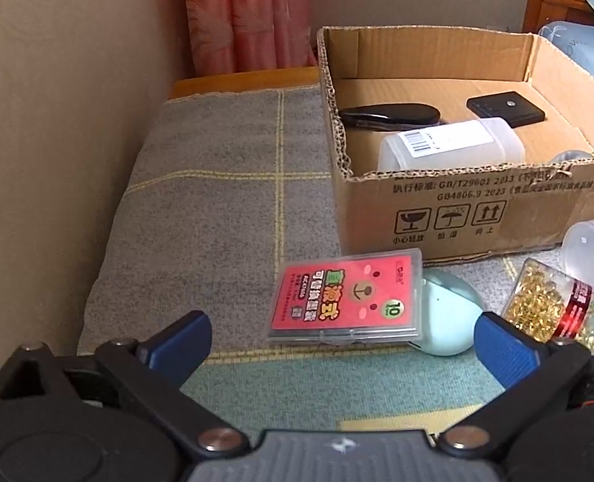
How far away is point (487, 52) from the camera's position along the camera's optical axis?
0.388 meters

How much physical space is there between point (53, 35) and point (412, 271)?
0.981 feet

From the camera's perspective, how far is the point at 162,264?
0.273 metres

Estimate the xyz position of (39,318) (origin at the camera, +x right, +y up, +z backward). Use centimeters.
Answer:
(-16.8, -5.2, -23.3)

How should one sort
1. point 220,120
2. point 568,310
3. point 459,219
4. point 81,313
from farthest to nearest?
point 220,120 → point 81,313 → point 459,219 → point 568,310

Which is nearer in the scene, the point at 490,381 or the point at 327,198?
the point at 490,381

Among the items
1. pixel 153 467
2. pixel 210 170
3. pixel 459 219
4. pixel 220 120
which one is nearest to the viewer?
pixel 153 467

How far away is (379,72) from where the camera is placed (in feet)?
1.343

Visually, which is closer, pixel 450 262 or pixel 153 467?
pixel 153 467

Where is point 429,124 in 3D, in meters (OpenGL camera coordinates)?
(0.109, 0.097, -0.325)

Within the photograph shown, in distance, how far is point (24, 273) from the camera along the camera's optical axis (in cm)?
22.3

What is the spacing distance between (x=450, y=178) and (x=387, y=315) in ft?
0.259

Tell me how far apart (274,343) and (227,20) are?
18.33 inches

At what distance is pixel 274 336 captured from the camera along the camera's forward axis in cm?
23.1

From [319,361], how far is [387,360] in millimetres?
38

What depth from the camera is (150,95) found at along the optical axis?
46.1 centimetres

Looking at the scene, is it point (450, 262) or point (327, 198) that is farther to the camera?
point (327, 198)

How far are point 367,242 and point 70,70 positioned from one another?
10.34 inches

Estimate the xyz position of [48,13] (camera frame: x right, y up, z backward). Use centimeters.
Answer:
(-18.7, 15.9, -23.3)

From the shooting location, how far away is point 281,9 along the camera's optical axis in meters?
0.596

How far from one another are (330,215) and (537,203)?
14.4 cm

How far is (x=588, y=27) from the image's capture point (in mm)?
896

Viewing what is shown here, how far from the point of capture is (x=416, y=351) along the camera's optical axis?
0.735 ft
